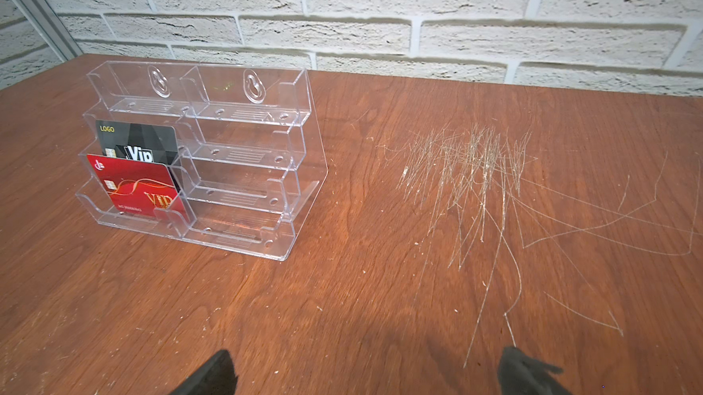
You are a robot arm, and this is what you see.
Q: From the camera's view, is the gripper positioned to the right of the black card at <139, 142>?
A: yes
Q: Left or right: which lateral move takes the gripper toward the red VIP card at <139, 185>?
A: left
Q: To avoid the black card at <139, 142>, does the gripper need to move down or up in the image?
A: down
